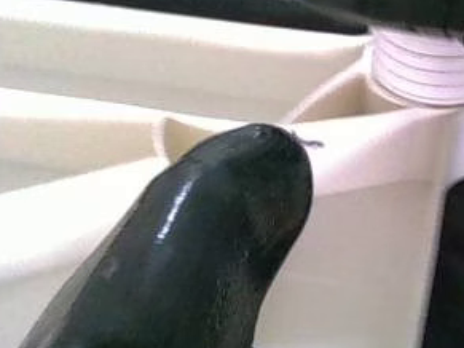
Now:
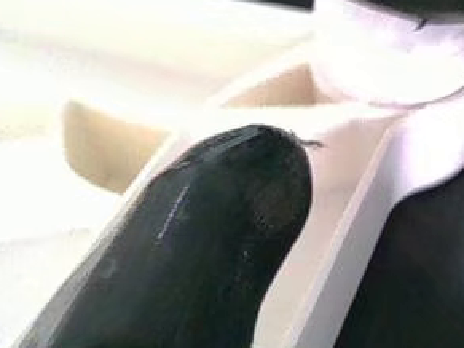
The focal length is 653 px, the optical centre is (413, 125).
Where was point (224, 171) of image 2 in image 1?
on the gripper
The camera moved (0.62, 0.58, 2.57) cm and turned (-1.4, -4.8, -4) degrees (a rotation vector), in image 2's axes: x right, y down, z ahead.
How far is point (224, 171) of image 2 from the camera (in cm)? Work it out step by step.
In image 1: it moves with the camera, so can't triangulate
Estimated depth ≈ 7.9 cm
